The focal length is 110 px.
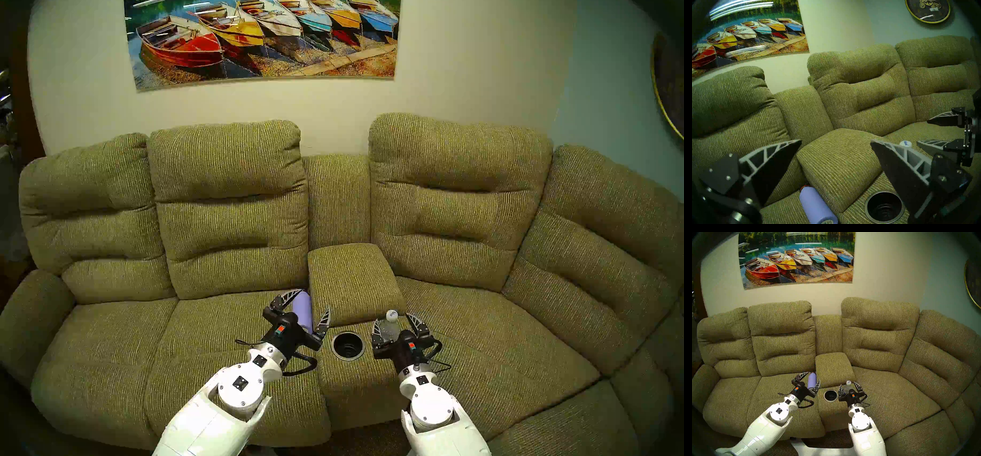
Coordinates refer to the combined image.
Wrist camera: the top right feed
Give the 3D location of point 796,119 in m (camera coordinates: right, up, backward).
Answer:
(-0.226, -0.045, -0.636)

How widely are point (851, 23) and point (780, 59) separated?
1049mm

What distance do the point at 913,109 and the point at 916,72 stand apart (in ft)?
0.91

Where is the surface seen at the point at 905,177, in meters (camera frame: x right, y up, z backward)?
(0.046, -0.043, -0.063)

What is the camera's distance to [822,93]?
739 mm

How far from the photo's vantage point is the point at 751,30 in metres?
0.69

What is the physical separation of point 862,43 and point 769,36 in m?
1.13

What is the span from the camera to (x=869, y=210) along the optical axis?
0.837 feet

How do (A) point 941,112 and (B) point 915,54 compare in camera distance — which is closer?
(A) point 941,112

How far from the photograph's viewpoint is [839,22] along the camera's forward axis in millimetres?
1173

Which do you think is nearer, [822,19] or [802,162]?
[802,162]

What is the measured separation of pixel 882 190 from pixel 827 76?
0.65 meters

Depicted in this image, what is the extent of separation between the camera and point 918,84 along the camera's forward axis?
754mm

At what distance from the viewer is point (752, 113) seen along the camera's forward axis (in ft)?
1.51

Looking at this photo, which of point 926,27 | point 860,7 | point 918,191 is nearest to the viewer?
point 918,191

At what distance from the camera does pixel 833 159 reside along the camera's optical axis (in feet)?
1.21

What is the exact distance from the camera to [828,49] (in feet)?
3.67
